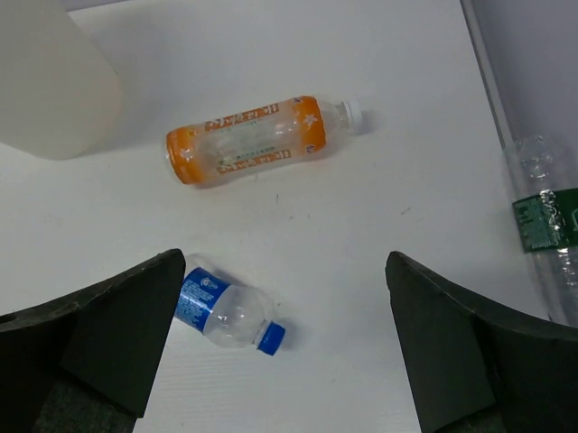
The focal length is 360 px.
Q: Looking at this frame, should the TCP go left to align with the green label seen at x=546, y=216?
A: No
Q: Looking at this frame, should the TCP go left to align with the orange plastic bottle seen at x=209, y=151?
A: Yes
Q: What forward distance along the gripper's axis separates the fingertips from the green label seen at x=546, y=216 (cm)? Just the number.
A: 13.6
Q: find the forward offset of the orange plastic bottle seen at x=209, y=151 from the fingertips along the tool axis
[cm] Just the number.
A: 21.0
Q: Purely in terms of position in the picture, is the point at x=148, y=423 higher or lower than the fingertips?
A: Lower
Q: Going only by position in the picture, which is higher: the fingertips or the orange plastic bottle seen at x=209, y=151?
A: The orange plastic bottle seen at x=209, y=151
